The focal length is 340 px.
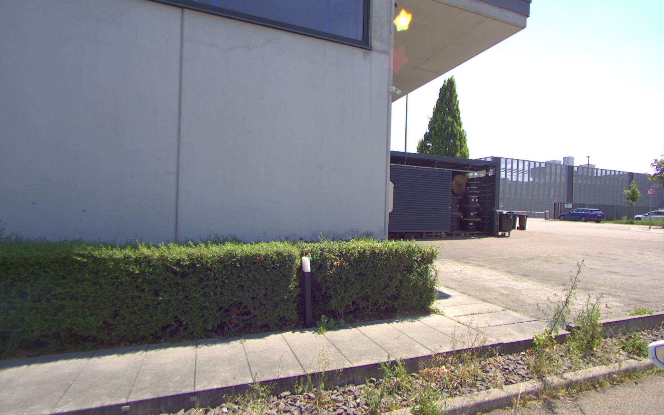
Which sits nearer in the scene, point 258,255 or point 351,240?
point 258,255

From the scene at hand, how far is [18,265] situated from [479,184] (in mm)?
17864

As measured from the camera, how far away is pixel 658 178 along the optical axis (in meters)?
28.1

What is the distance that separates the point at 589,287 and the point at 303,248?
5.27 metres

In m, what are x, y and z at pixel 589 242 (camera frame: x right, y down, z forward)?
(10.43, 1.26, 13.91)

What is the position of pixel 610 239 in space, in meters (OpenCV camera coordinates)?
(12.19, 1.24, 15.07)

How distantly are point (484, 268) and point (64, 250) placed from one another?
24.2 feet

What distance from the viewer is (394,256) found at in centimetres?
408

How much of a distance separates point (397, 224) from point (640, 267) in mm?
8049

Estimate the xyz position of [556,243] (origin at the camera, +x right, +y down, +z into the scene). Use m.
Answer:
(8.66, 1.24, 13.29)

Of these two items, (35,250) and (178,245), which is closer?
(35,250)

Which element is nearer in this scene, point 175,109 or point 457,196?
point 175,109

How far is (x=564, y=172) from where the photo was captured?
58.9 metres

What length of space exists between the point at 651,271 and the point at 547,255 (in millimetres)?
2482

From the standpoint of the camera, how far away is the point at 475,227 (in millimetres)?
17735

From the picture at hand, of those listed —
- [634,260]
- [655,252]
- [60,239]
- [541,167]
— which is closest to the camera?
[60,239]

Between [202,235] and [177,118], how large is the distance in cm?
146

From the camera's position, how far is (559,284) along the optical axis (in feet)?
20.2

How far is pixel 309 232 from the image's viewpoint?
16.2 ft

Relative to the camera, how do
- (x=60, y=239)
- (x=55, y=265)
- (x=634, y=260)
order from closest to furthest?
(x=55, y=265)
(x=60, y=239)
(x=634, y=260)

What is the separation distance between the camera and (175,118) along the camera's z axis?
4.25 metres

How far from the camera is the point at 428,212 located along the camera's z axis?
605 inches

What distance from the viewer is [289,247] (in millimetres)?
3905
